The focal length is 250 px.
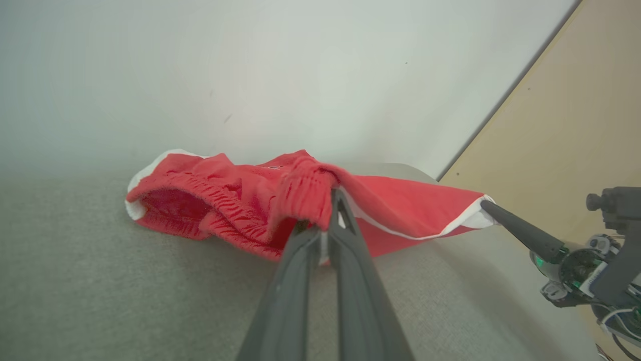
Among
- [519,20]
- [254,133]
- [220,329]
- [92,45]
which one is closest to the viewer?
[220,329]

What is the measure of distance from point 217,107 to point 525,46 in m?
1.145

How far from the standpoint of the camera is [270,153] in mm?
475

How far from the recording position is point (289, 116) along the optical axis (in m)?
0.449

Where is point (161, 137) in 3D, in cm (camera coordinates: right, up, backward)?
(-22.7, 7.5, -33.2)

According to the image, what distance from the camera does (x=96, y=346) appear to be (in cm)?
11.6

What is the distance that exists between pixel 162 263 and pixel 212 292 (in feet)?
0.138

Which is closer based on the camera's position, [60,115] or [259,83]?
[60,115]

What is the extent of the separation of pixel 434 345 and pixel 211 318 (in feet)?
0.607

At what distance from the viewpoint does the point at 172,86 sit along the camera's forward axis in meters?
0.304

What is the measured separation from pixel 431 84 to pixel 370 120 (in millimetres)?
234

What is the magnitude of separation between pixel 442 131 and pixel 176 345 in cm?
99.2

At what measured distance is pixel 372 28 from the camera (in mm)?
447

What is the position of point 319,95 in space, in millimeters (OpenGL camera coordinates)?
(-5, 184, -466)

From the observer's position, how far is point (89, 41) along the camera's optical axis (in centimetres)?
23.1

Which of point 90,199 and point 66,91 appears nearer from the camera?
point 90,199

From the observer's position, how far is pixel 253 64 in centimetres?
35.2

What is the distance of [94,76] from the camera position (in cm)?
25.0

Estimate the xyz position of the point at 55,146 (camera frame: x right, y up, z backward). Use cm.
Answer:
(-31.1, 5.1, -26.3)

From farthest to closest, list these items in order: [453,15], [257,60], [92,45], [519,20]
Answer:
[519,20] > [453,15] > [257,60] > [92,45]

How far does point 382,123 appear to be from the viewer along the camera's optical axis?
0.655 meters

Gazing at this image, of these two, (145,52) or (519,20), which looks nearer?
(145,52)

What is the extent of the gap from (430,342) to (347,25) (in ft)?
1.532
